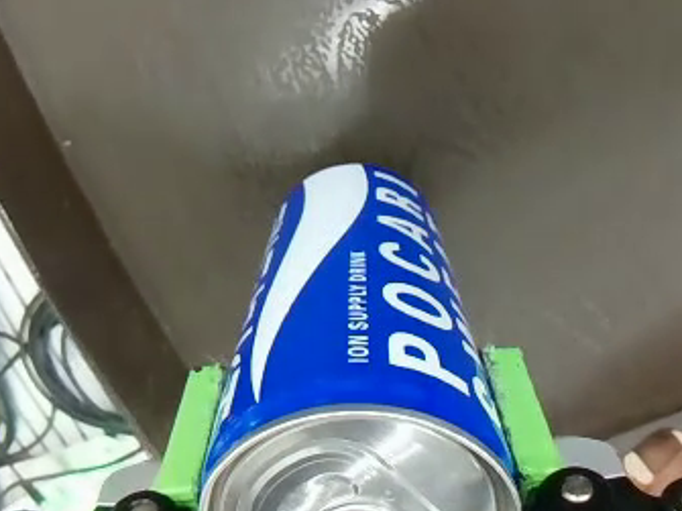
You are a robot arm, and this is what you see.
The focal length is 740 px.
The z-distance from the camera to the surface at <66, 406> is 72.4 cm.
The camera sees the surface at <371, 371> at a depth of 10.9 cm.
The distance from the camera to the surface at <442, 485> comes out to 10.4 cm.
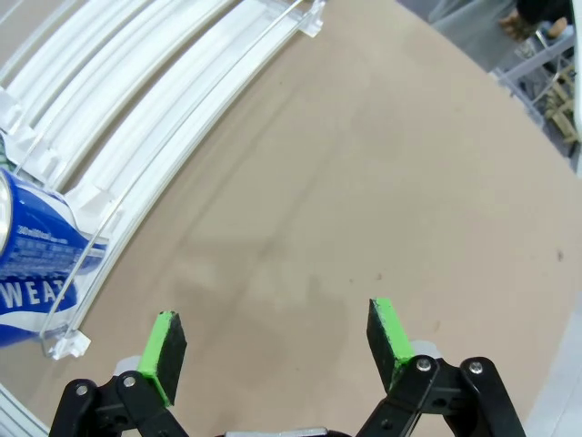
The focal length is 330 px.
The z-distance from the camera to the surface at <551, 287> is 32.6 cm.
The camera sees the surface at <210, 231> at a depth of 25.5 cm.
The distance from the camera to the surface at <216, 138> comes out to 26.5 cm.
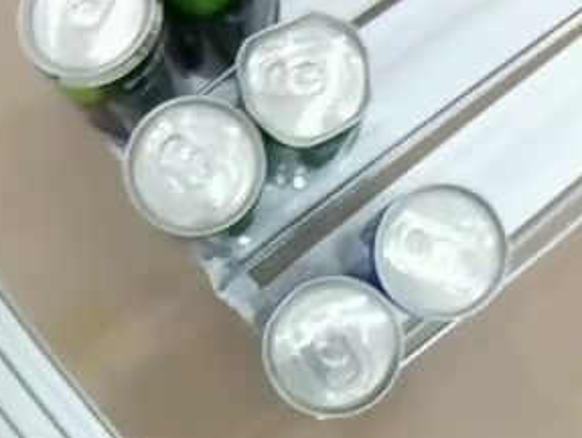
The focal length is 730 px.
The z-distance from the camera to the surface at <284, 380> is 26.5 cm.
The camera sees the surface at <69, 278> at a depth of 40.3 cm.
The distance from the camera to the surface at <215, 207> comes out to 26.8 cm.
